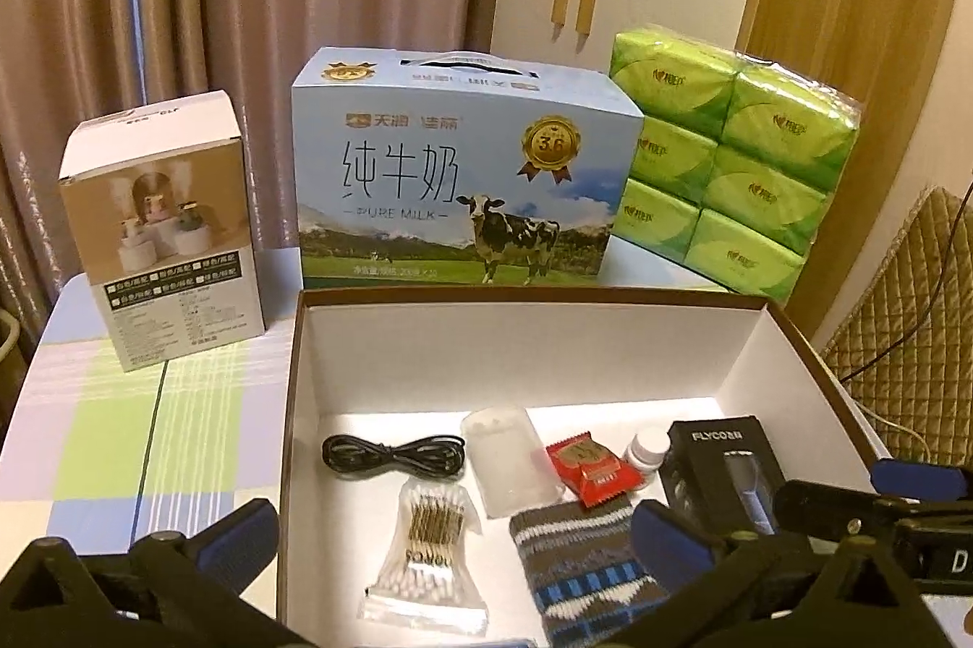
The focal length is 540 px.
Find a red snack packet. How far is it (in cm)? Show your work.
Position in the image: (590, 467)
Endpoints: (563, 482), (616, 455)
Span in the image = sqrt((616 - 563)^2 + (482 - 455)^2) = 59 px
True span ≈ 4.0 cm
Distance from the camera = focal length * true span / span in the image = 540 * 4.0 / 59 = 36.6 cm
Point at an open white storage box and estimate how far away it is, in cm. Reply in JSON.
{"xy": [471, 340], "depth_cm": 35.3}
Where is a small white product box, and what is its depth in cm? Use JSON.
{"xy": [163, 232], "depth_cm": 32.9}
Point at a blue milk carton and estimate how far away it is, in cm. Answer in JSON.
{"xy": [464, 181], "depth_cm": 40.9}
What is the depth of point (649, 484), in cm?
37.0
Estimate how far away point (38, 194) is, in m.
0.99
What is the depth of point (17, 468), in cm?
31.1
